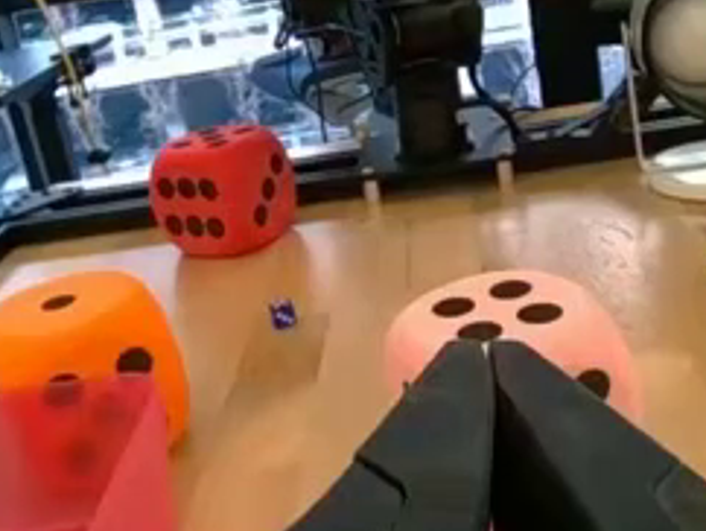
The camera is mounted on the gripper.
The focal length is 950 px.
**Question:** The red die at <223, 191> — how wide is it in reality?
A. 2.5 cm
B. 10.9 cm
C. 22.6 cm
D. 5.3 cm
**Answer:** B. 10.9 cm

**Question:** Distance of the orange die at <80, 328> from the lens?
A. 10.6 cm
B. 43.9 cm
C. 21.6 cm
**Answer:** B. 43.9 cm

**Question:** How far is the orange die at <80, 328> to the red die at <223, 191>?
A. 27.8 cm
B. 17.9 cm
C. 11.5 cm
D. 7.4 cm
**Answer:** A. 27.8 cm

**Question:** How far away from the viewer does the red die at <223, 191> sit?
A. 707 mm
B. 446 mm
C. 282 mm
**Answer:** A. 707 mm

